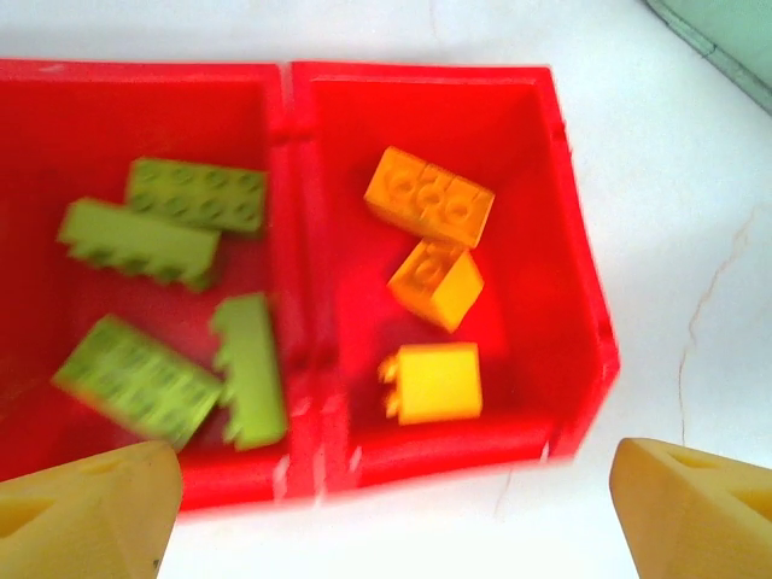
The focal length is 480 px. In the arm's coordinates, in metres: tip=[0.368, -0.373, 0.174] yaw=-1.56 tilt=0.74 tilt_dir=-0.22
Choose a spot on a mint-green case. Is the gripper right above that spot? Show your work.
Mint-green case: at (724, 30)
Where the gripper would land: (347, 443)
Error right in the image ≈ 0.254 m
Error up in the image ≈ 0.256 m
Image right, in the arm's axes = (cos(yaw), sin(yaw)) = (cos(-1.56), sin(-1.56)) = (0.011, -1.000)
Image up, in the arm's axes = (-sin(yaw), cos(yaw)) = (1.000, 0.011)
Move = error right × image right + error up × image up = 0.254 × (0.011, -1.000) + 0.256 × (1.000, 0.011) = (0.259, -0.251) m
Goal = tip + move = (0.368, -0.373) + (0.259, -0.251) = (0.627, -0.624) m
Distance to move = √(0.259² + (-0.251)²) = 0.361 m
Lined up (within 0.02 m)? 0.361 ≥ 0.02, so no
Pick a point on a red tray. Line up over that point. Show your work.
Red tray: at (579, 302)
Where the gripper would land: (347, 443)
Error right in the image ≈ 0.098 m
Error up in the image ≈ 0.055 m
Image right, in the arm's axes = (cos(yaw), sin(yaw)) = (cos(-1.56), sin(-1.56)) = (0.011, -1.000)
Image up, in the arm's axes = (-sin(yaw), cos(yaw)) = (1.000, 0.011)
Move = error right × image right + error up × image up = 0.098 × (0.011, -1.000) + 0.055 × (1.000, 0.011) = (0.056, -0.097) m
Goal = tip + move = (0.368, -0.373) + (0.056, -0.097) = (0.424, -0.470) m
Distance to move = √(0.056² + (-0.097)²) = 0.112 m
Already lined up (within 0.02 m)? 0.112 ≥ 0.02, so no
